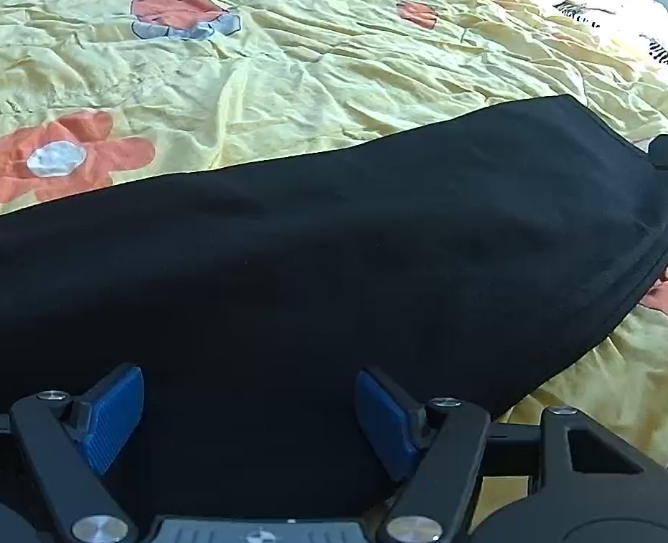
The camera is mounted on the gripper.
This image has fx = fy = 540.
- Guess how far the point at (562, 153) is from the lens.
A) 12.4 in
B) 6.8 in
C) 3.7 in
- A
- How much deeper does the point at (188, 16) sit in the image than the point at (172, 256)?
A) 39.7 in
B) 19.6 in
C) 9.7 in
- C
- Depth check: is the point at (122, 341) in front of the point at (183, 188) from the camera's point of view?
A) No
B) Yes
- B
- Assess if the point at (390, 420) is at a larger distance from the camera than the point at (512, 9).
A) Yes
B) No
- B
